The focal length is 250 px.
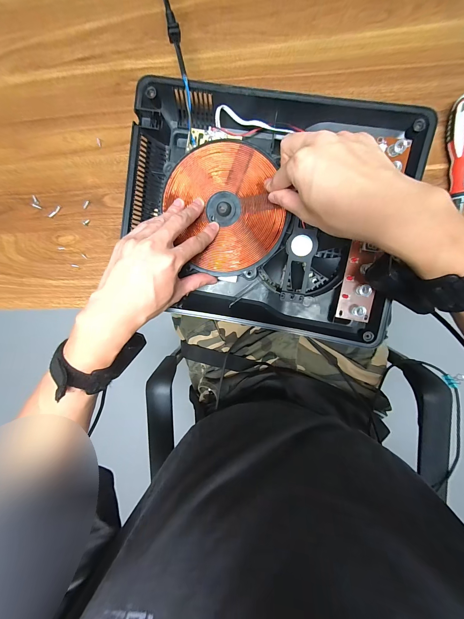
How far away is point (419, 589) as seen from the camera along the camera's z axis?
17.6 centimetres

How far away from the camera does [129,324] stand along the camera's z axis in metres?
0.263

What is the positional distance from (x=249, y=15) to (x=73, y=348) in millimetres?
476

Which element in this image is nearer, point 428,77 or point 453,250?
point 453,250

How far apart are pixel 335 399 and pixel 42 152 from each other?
644mm

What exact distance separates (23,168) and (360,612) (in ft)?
2.028

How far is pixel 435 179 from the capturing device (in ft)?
1.105

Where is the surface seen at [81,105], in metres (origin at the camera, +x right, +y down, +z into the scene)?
(-0.219, -0.296, 0.366)

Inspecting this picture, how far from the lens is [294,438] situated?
0.335m

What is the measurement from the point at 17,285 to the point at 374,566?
1.803 feet

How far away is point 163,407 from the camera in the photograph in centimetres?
49.8

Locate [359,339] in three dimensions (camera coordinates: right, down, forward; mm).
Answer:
(161, 38, 317)

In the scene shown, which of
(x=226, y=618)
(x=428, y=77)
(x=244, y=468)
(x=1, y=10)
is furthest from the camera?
(x=1, y=10)

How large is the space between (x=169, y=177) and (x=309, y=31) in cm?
26.8

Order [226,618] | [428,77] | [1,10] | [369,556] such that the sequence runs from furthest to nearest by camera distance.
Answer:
[1,10], [428,77], [369,556], [226,618]

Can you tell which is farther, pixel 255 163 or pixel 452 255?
pixel 255 163

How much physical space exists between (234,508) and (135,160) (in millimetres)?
395

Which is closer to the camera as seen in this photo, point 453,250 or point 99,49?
point 453,250

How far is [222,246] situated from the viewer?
32.0 centimetres

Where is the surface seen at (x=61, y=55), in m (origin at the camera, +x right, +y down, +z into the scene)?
(-0.243, -0.363, 0.361)

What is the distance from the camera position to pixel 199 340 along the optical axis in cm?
55.6

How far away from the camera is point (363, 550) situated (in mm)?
199

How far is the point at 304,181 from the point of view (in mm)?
214
